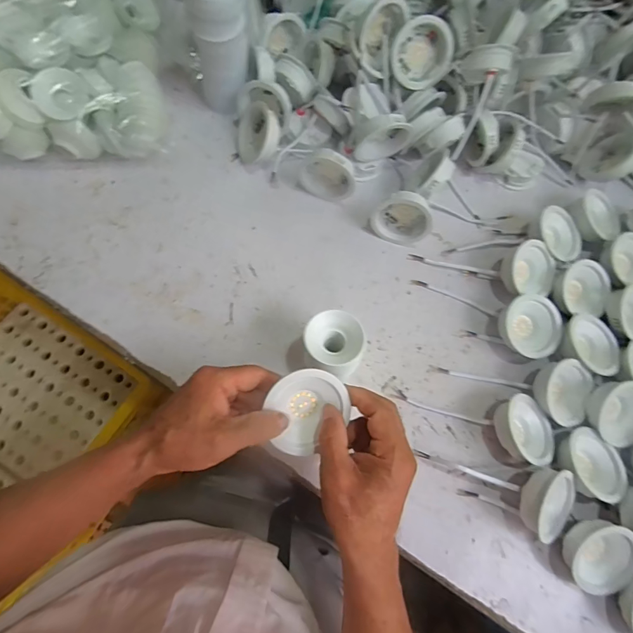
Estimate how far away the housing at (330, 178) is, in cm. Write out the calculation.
Edge pixels: (298, 179), (355, 179)
Actual size ≈ 7.0 cm
Apparent size = 355 - 298 = 57 px
Focal length ≈ 390 px
Distance = focal length × actual size / apparent size = 390 × 7.0 / 57 = 47.9 cm
